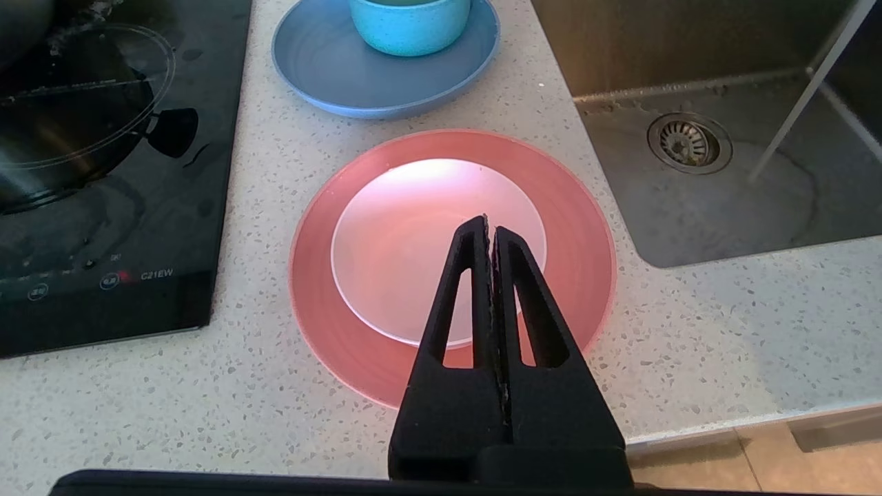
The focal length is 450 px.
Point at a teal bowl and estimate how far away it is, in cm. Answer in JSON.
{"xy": [408, 28], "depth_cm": 35.0}
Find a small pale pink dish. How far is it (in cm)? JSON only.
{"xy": [405, 212], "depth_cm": 26.1}
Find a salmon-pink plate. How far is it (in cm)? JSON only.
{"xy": [368, 359], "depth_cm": 24.2}
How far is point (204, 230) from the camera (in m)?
0.311
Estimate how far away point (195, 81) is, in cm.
38.9
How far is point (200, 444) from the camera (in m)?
0.247
